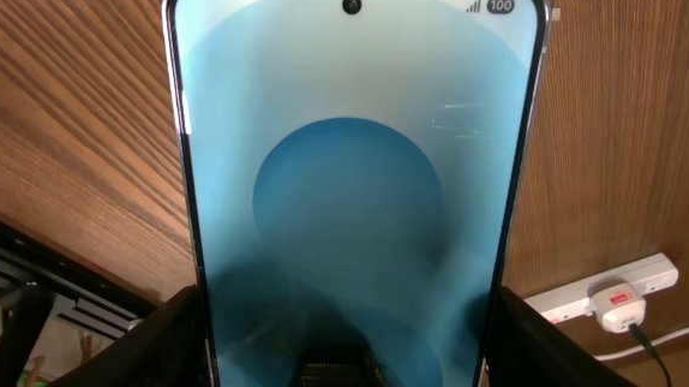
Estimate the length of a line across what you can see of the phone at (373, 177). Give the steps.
Actual span ≈ 6.8 cm
Endpoints: (185, 177), (517, 177)
Span in pixels = 517 - 185 = 332 px
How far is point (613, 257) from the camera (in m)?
0.461
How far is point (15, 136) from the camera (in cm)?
25.2
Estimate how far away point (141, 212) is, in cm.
31.0
